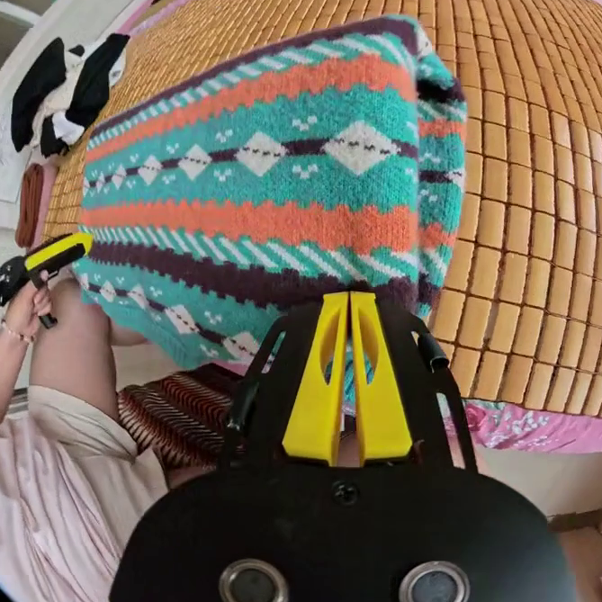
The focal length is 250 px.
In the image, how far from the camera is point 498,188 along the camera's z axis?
14.2 centimetres

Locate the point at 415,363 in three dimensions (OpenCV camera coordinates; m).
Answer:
(0.038, 0.022, 0.077)

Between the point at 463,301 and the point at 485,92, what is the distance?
0.200 metres

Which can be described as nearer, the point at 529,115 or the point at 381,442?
the point at 381,442

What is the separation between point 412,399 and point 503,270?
14.6 centimetres

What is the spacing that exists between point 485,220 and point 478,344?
0.093 m

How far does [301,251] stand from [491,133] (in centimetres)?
19.1

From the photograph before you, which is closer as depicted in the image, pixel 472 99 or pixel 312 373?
pixel 312 373

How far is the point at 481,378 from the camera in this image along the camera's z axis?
0.149 metres

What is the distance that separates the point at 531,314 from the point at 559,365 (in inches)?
2.02

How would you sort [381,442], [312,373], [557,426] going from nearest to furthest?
[381,442]
[312,373]
[557,426]

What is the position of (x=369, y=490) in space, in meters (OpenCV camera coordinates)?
(0.013, 0.040, 0.043)

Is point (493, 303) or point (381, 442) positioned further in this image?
point (493, 303)

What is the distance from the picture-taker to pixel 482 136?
0.146m

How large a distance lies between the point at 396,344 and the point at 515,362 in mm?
137

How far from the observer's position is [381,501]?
0.041 metres

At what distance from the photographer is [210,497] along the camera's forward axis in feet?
0.150

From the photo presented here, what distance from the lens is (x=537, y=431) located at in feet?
0.432

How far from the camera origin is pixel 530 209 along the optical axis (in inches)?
5.21

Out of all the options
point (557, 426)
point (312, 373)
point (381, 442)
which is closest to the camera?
point (381, 442)

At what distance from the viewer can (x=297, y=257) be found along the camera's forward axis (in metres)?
0.146

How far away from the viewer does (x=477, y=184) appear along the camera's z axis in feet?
0.488

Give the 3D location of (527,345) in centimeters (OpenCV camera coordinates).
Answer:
(16.5, 3.4, 13.5)
